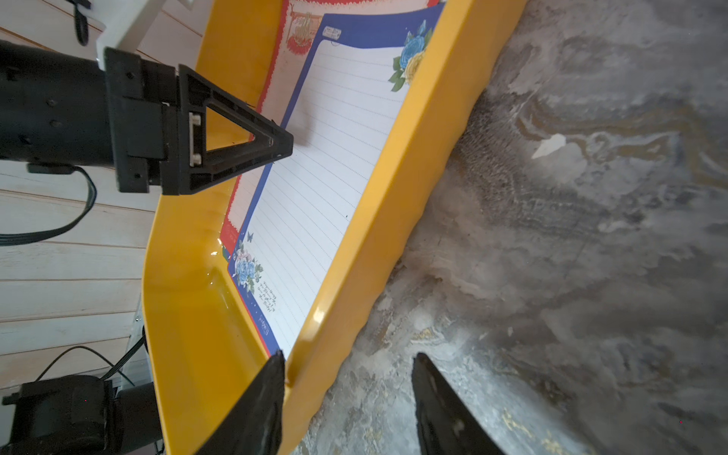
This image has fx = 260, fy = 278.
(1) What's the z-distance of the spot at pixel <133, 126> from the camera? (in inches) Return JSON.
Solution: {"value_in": 5.4}
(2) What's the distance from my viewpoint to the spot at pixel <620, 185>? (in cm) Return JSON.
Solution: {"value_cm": 9.7}
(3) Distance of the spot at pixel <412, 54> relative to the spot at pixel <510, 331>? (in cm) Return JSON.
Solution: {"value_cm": 14.9}
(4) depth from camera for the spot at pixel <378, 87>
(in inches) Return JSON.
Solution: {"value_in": 6.5}
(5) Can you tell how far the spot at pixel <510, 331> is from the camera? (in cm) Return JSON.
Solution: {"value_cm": 11.3}
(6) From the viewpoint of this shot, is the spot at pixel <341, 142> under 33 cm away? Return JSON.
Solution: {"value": true}
